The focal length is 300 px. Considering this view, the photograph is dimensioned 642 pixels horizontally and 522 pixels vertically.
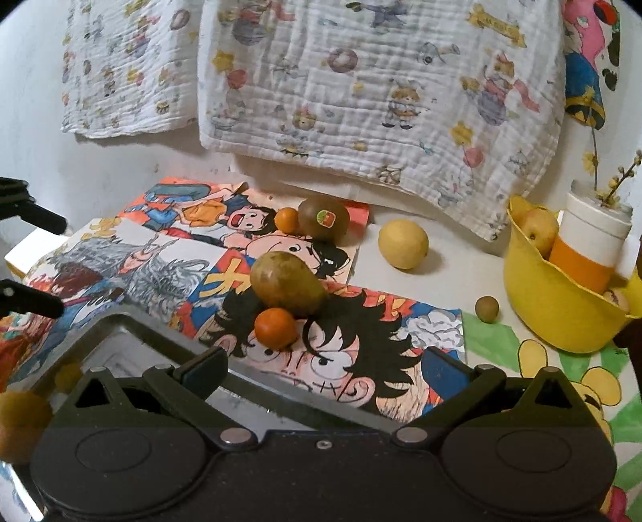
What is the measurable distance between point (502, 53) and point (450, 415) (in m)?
0.355

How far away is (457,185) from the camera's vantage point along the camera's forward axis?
32.7 cm

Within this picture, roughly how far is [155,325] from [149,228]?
201mm

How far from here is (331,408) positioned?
189 millimetres

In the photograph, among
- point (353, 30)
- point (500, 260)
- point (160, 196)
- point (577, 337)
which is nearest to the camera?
point (577, 337)

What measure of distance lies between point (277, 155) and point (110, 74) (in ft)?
1.395

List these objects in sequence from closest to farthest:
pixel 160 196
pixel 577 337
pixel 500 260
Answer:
pixel 577 337, pixel 500 260, pixel 160 196

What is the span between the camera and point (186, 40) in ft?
0.987

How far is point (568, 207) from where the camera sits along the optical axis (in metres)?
0.220

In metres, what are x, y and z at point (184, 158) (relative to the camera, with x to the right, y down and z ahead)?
(-0.246, -0.208, 0.458)

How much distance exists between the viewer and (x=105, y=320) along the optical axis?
0.225 metres

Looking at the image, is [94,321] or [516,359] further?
[516,359]

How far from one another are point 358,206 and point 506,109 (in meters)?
0.243

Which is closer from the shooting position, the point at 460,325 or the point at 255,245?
the point at 460,325

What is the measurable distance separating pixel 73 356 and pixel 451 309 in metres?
0.370

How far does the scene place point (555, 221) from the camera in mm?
262

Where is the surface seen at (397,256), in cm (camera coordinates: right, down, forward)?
(8.0, -2.2, 32.6)

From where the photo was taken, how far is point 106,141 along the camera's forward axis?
1.575 ft

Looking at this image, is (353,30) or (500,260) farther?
(500,260)

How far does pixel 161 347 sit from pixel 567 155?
1.641 ft

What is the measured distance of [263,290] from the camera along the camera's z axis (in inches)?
9.82

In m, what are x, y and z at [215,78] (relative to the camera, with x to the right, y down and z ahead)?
(-0.135, -0.244, 0.294)

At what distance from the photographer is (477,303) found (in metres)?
0.286
